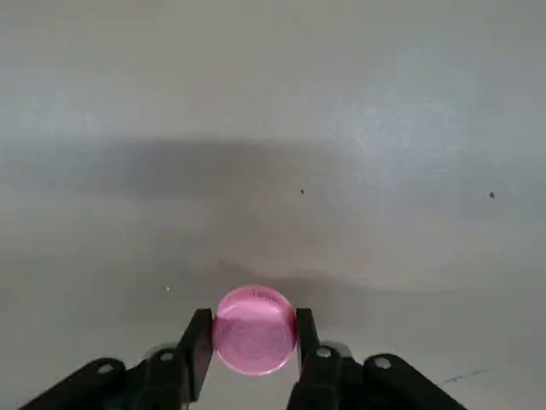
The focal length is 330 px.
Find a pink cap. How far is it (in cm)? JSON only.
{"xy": [254, 325], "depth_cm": 14.8}
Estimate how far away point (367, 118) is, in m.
0.175
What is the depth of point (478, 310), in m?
0.188
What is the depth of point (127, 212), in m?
0.191
